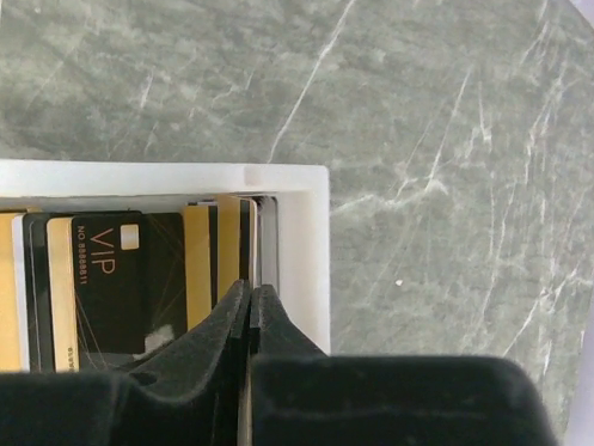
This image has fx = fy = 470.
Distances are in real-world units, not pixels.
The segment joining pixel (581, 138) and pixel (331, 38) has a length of 29.7 centimetres.
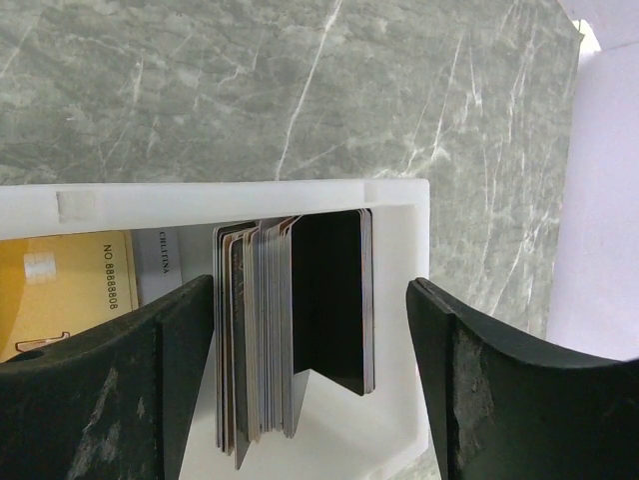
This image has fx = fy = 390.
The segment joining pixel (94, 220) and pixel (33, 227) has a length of 1.1 centimetres.
